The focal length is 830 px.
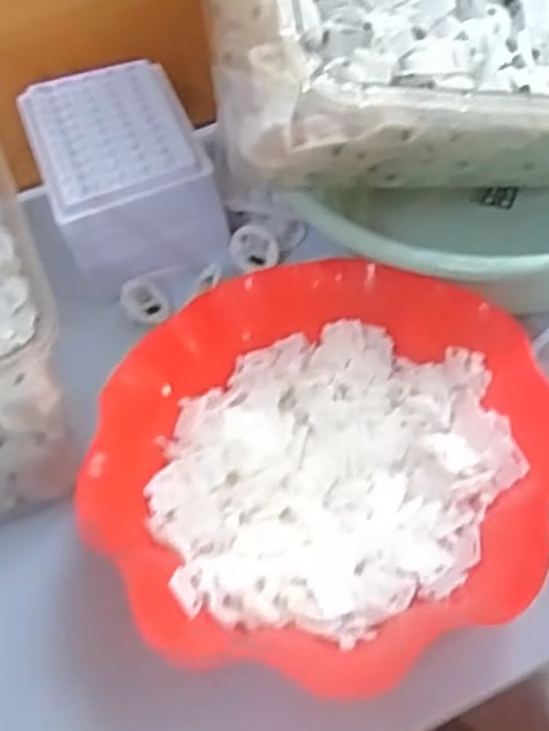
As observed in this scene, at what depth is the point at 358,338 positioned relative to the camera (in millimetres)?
454

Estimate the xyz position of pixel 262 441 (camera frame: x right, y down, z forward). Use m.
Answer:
(-0.005, 0.039, 0.429)

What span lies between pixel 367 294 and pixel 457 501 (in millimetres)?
124

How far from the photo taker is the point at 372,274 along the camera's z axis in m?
0.453

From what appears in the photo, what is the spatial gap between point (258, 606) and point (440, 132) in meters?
0.235

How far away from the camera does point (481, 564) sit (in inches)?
15.07

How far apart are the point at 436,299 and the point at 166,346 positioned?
0.148 m

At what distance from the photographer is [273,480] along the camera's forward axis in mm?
428

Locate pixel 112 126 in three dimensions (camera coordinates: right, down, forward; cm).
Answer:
(-10.3, -15.3, 54.4)

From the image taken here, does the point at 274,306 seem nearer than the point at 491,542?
No

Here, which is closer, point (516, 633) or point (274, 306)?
point (516, 633)

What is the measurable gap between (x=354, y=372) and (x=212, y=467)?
9.2 centimetres

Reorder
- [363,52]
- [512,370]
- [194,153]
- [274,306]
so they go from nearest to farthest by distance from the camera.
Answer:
1. [363,52]
2. [512,370]
3. [274,306]
4. [194,153]

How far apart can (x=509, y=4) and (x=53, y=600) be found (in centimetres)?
41.1

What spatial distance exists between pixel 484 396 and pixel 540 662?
0.430 ft

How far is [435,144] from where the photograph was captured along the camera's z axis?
0.404m

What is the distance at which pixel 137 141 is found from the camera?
1.750 ft

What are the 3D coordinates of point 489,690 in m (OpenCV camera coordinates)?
(0.100, 0.151, 0.380)

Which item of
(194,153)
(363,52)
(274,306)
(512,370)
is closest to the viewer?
(363,52)

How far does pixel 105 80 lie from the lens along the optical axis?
56.9cm

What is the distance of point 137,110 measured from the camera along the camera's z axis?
55.2 centimetres

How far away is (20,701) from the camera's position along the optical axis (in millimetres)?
429

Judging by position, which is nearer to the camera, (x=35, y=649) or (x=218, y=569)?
(x=218, y=569)
